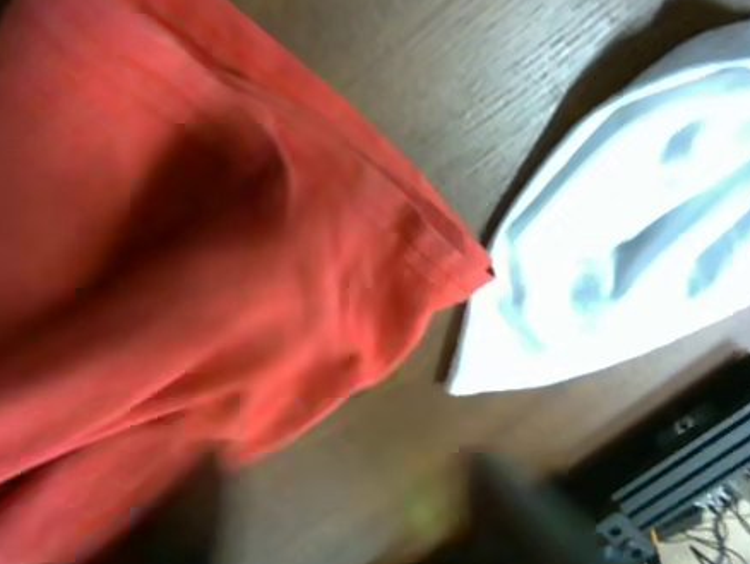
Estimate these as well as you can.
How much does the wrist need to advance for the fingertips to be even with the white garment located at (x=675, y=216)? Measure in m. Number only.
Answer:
0.126
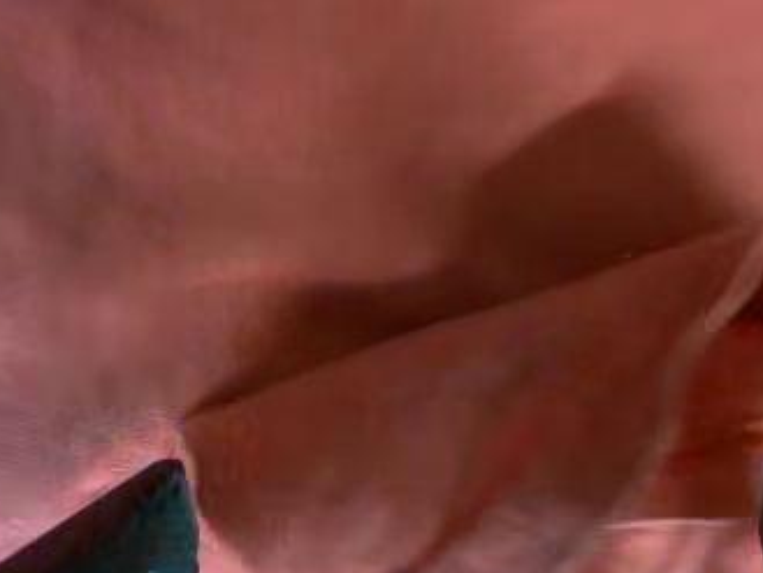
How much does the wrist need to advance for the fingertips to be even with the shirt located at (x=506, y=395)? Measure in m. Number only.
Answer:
0.024
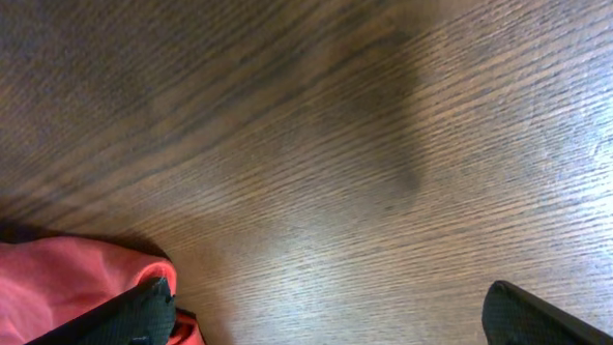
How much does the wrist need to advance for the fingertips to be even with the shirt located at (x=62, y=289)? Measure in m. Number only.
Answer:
0.079
